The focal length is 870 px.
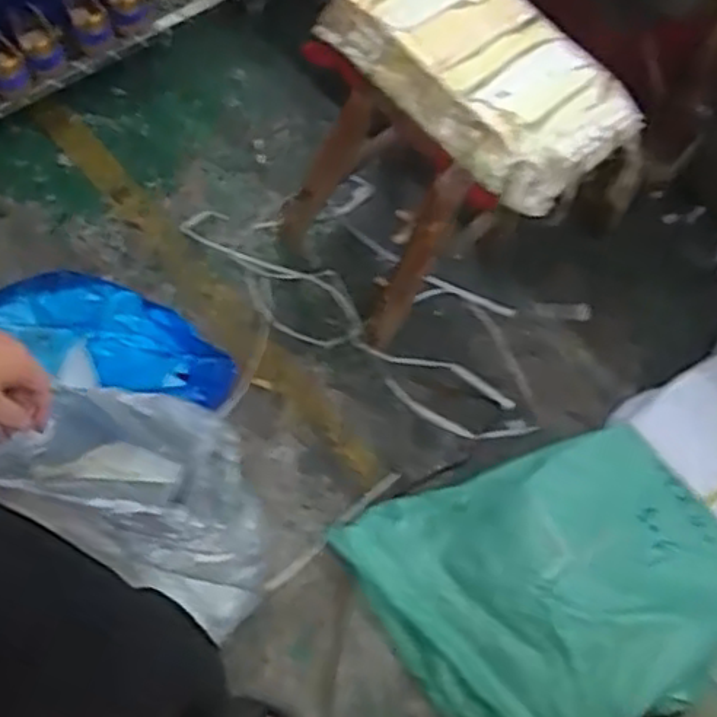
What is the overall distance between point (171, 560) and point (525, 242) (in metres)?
0.940

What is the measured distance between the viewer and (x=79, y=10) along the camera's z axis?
1561 millimetres

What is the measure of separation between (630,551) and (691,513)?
12.5 centimetres

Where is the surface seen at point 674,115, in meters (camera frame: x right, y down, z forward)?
(0.487, -0.385, 1.391)

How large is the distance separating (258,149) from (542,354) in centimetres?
68.1

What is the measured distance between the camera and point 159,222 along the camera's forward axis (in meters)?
1.634

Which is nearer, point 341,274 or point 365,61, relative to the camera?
point 365,61

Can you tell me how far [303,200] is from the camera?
4.914 ft

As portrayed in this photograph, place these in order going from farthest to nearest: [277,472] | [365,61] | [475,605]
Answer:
[277,472], [475,605], [365,61]

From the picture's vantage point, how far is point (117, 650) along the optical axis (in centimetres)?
71.5

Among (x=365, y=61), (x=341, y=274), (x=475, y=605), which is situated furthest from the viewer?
(x=341, y=274)

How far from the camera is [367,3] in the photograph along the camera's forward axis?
121.5 centimetres

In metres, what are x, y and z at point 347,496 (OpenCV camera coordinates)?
(-0.025, 0.223, 1.482)

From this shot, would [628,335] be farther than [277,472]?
Yes

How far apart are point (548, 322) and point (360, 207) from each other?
0.415 metres

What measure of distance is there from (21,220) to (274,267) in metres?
0.497

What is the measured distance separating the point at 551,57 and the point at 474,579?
758mm

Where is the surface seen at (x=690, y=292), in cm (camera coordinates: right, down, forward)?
(60.7, -13.3, 169.6)

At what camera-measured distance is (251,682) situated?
54.55 inches

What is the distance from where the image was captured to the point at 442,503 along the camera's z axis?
4.605ft

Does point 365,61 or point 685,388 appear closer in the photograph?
point 365,61

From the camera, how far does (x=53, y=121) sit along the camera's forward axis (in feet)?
5.435

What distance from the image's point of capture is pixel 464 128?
1.137 meters
